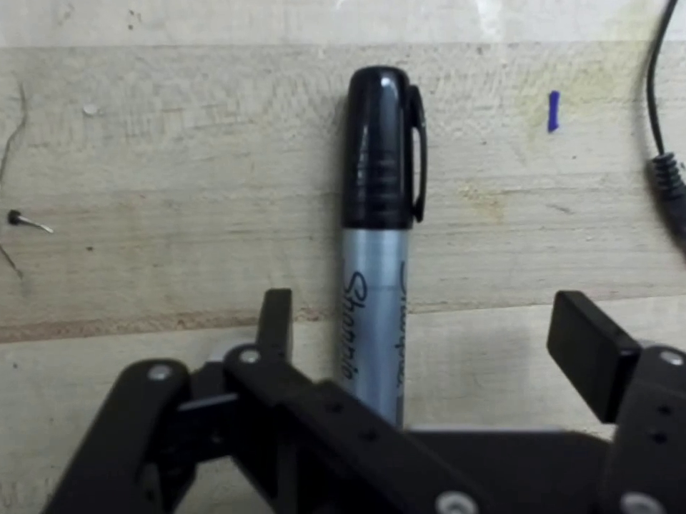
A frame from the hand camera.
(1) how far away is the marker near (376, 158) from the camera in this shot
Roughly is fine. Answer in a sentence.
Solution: The marker near (376, 158) lies at roughly 16 centimetres from the camera.
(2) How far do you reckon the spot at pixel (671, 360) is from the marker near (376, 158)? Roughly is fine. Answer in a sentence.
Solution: The marker near (376, 158) lies at a distance from the spot at pixel (671, 360) of about 9 centimetres.
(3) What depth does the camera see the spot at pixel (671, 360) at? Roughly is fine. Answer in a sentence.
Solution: By my estimate, the spot at pixel (671, 360) is 12 centimetres from the camera.
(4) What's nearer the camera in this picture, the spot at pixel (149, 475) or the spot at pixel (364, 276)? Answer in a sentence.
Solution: Between the spot at pixel (149, 475) and the spot at pixel (364, 276), the one more in the foreground is the spot at pixel (149, 475).
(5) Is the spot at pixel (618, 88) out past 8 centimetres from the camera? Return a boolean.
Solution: true
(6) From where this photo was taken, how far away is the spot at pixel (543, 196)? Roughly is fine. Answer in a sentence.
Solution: From the lens, the spot at pixel (543, 196) is about 19 centimetres away.
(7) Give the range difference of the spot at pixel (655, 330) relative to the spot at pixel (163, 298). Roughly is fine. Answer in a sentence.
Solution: How much farther the spot at pixel (655, 330) is than the spot at pixel (163, 298) from the camera: 3 centimetres.
